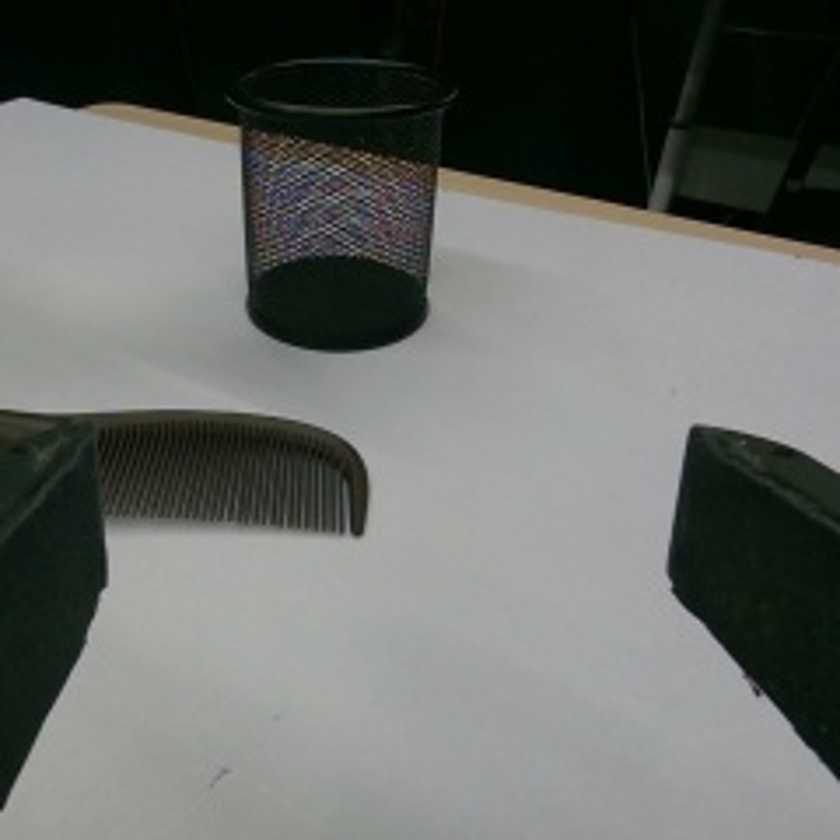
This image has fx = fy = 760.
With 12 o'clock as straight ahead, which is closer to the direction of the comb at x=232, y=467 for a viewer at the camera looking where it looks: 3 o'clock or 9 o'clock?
9 o'clock
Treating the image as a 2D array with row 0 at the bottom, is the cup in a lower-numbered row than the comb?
no
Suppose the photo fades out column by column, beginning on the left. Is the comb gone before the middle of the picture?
yes
